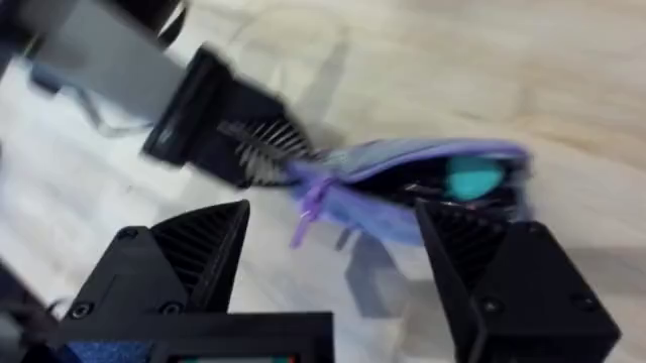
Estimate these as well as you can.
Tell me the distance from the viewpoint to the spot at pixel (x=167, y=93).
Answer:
about 0.273 m
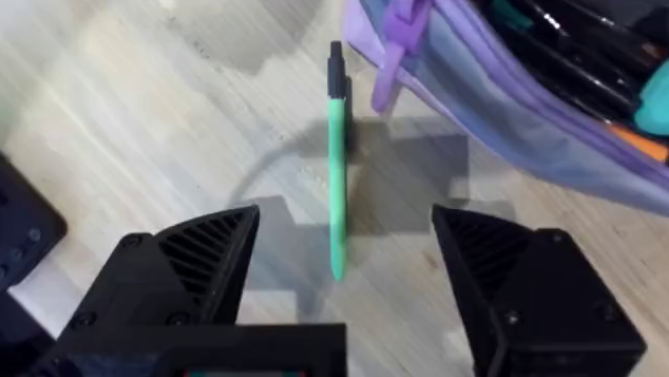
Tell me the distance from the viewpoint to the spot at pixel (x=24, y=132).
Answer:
about 0.262 m
